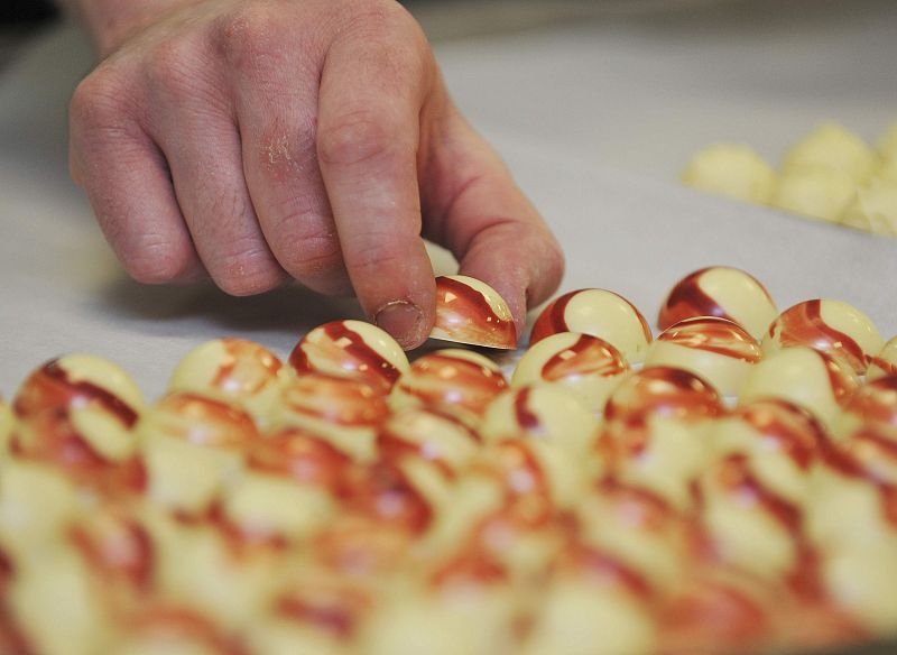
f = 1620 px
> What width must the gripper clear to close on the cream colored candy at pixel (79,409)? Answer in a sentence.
Edge to edge, the cream colored candy at pixel (79,409) spans 3.0 centimetres.
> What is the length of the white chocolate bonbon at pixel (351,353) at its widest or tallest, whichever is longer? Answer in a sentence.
The overall length of the white chocolate bonbon at pixel (351,353) works out to 2.9 centimetres.
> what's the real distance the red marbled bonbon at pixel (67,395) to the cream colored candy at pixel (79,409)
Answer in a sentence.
The direct distance between the red marbled bonbon at pixel (67,395) and the cream colored candy at pixel (79,409) works out to 0.9 centimetres.
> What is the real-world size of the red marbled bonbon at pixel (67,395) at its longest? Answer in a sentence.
The true length of the red marbled bonbon at pixel (67,395), not its pixel size, is 2.8 centimetres.
